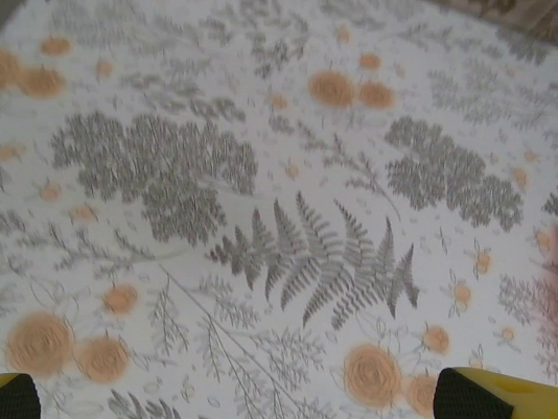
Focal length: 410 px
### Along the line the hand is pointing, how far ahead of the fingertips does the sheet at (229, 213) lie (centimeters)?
21.0 cm.

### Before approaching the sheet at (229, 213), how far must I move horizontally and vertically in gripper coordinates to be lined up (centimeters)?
Left by 0.1 cm and down by 4.2 cm.

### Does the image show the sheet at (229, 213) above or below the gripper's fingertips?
Above.

